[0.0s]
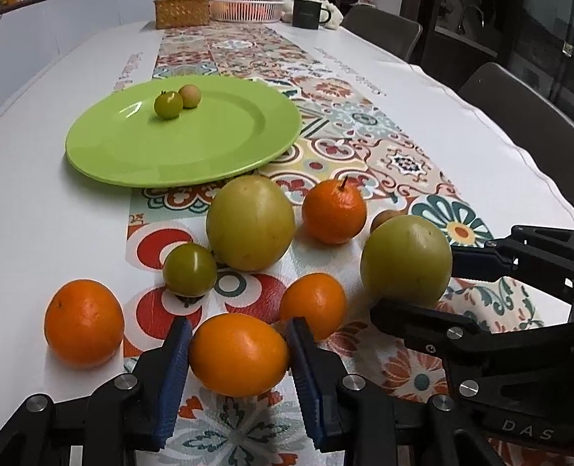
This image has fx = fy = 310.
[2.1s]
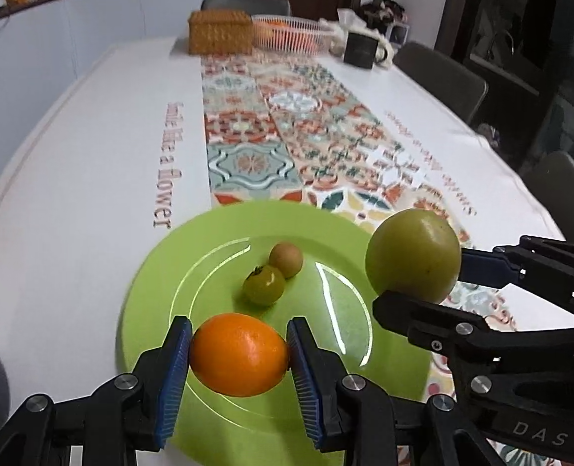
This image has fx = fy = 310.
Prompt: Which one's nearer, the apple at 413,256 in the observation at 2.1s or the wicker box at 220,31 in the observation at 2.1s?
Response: The nearer one is the apple.

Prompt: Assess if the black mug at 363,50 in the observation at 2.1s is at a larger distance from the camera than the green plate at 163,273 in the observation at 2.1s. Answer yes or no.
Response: yes

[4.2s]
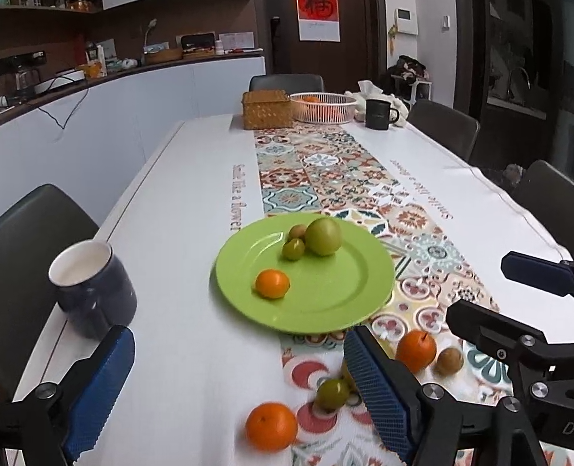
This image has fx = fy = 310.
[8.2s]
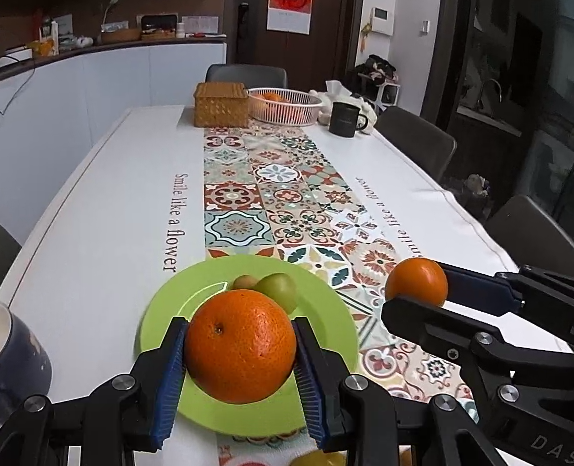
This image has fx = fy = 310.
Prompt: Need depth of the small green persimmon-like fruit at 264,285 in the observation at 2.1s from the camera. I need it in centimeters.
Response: About 20.6 centimetres.

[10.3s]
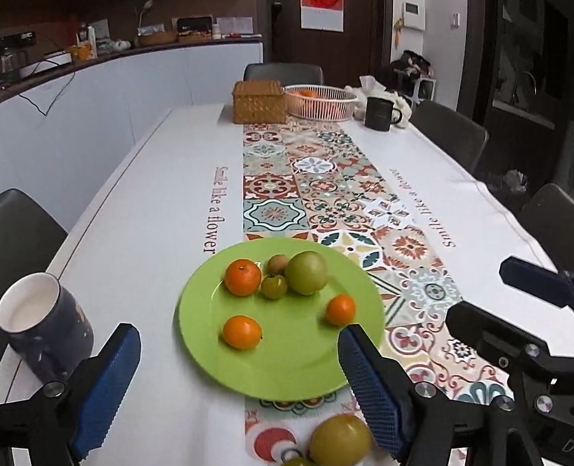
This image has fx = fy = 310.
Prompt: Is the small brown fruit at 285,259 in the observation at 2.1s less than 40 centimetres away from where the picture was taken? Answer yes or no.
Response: yes

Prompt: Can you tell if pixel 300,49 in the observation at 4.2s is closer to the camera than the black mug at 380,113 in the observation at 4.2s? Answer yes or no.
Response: no

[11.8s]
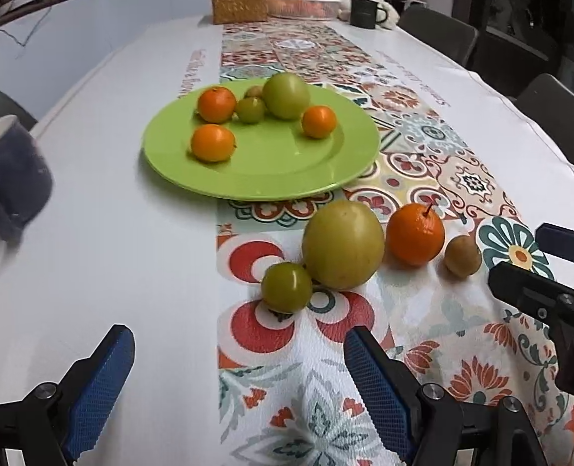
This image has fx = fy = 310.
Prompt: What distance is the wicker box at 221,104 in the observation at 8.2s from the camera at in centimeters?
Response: Estimated at 79.9 centimetres.

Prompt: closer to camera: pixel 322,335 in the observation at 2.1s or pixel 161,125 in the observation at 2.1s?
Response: That's pixel 322,335 in the observation at 2.1s.

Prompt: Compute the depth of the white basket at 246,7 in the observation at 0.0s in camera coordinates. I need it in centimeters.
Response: Roughly 75.6 centimetres.

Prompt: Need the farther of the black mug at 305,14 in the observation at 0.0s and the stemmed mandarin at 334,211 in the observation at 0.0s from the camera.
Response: I'd go with the black mug.

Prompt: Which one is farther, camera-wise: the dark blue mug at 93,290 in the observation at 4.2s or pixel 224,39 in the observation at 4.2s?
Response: My answer is pixel 224,39 in the observation at 4.2s.

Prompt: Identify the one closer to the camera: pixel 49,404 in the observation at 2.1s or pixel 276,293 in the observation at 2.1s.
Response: It looks like pixel 49,404 in the observation at 2.1s is nearer.

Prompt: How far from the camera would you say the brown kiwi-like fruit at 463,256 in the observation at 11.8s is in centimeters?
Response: It's 18.1 centimetres away.

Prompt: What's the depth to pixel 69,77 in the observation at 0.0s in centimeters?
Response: Roughly 40.5 centimetres.

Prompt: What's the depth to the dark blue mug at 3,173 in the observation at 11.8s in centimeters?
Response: Maybe 16.4 centimetres.

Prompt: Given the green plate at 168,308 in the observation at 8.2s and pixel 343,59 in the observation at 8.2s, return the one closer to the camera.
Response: The green plate at 168,308 in the observation at 8.2s is closer to the camera.

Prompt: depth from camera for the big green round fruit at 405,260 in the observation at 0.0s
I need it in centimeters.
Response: I'd estimate 13.1 centimetres.

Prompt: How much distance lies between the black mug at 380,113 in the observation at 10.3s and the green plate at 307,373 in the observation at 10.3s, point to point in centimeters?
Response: 83.5 centimetres or so.

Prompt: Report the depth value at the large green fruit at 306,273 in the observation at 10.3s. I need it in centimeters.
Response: Its depth is about 32.9 centimetres.

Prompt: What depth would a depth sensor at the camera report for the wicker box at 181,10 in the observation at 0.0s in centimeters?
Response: Roughly 67.5 centimetres.

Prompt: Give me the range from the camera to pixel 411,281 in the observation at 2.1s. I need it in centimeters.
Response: 12.9 centimetres or so.

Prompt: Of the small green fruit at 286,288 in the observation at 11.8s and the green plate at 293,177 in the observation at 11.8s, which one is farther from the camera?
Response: The green plate is farther.

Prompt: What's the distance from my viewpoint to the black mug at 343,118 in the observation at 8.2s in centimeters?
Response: 88.8 centimetres from the camera.

